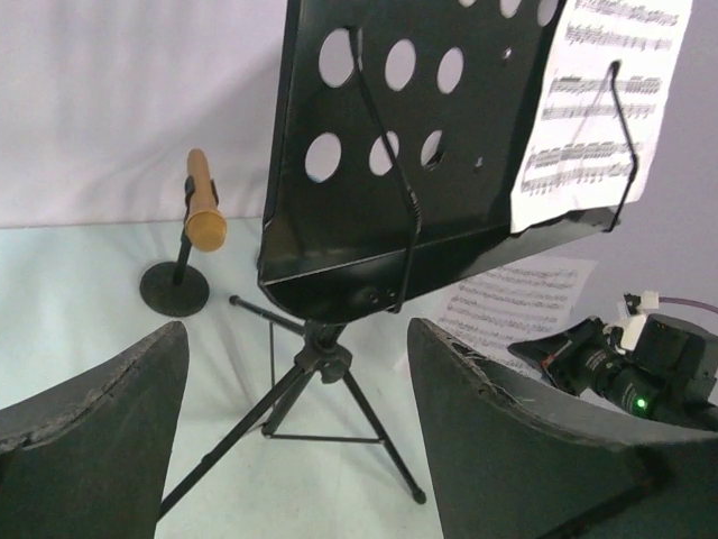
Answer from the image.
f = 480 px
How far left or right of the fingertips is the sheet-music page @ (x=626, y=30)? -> 0.250 meters to the right or so.
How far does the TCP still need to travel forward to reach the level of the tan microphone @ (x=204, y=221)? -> The tan microphone @ (x=204, y=221) is 0.328 meters ahead.
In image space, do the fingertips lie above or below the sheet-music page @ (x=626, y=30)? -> The fingertips appear below the sheet-music page @ (x=626, y=30) in the shot.
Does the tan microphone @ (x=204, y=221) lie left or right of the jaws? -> Confirmed: left.
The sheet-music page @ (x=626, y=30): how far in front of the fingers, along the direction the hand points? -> 0.289 meters along the approach axis.
